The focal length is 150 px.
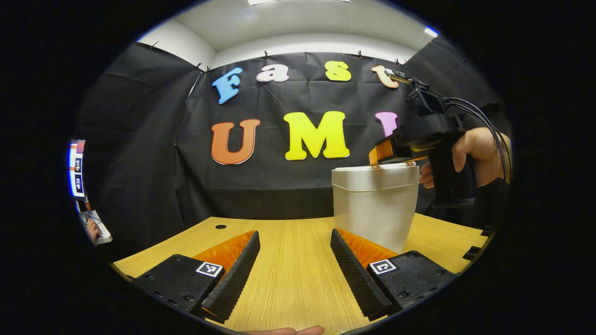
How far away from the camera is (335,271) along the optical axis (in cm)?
27.0

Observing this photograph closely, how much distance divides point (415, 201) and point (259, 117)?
2.533 feet

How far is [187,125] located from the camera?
26.59 inches

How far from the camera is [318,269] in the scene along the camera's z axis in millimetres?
285

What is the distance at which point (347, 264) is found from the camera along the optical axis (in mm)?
87

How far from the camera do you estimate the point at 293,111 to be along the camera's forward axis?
731mm

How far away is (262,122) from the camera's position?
28.50 inches

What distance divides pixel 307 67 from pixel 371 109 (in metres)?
0.521

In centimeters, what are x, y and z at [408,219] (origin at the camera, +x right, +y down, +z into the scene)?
(24.7, 12.3, 24.0)

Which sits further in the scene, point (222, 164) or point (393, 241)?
point (222, 164)

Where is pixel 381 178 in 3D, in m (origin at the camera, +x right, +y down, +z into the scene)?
(0.154, 0.017, 0.235)

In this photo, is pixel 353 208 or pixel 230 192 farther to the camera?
pixel 230 192

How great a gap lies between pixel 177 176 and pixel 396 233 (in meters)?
0.963

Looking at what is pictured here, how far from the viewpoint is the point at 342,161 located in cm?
70.6

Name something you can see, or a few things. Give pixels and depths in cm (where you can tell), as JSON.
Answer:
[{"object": "plain white ceiling", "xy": [298, 23]}, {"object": "lit monitor", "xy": [77, 170]}, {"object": "wooden desk", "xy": [293, 260], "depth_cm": 33.2}]

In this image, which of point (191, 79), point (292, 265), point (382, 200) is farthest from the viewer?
point (191, 79)

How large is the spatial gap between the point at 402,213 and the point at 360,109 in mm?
729

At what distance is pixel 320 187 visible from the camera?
2.255 feet
